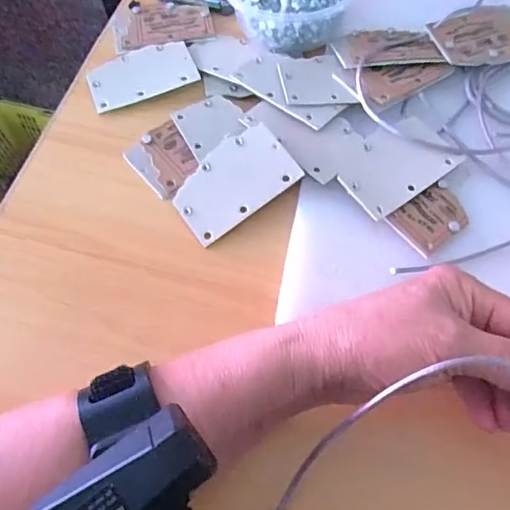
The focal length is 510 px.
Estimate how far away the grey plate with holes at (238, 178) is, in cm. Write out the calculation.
Opposite edges: (181, 218), (282, 145)
Physical size: about 8.6 cm
Apparent size = sqrt((282 - 181)^2 + (218 - 145)^2) = 125 px
Distance from the camera = focal length * physical size / apparent size = 510 * 8.6 / 125 = 35.1 cm
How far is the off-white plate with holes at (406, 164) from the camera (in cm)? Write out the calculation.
Opposite edges: (348, 194), (435, 133)
Physical size: about 7.4 cm
Apparent size = sqrt((435 - 348)^2 + (194 - 133)^2) = 106 px
Distance from the camera = focal length * physical size / apparent size = 510 * 7.4 / 106 = 35.6 cm
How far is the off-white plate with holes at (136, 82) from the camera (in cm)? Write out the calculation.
Opposite edges: (90, 92), (191, 57)
Physical size: about 8.7 cm
Apparent size = sqrt((191 - 90)^2 + (92 - 57)^2) = 107 px
Distance from the camera = focal length * physical size / apparent size = 510 * 8.7 / 107 = 41.5 cm
